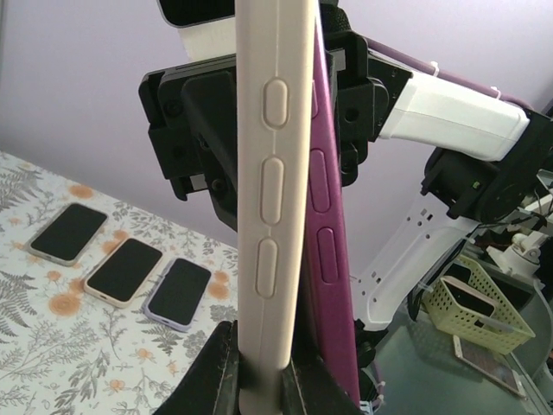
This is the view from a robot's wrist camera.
**How far the fingers are from the cream rubbery phone case located at <275, 22>?**
About 7.4 cm

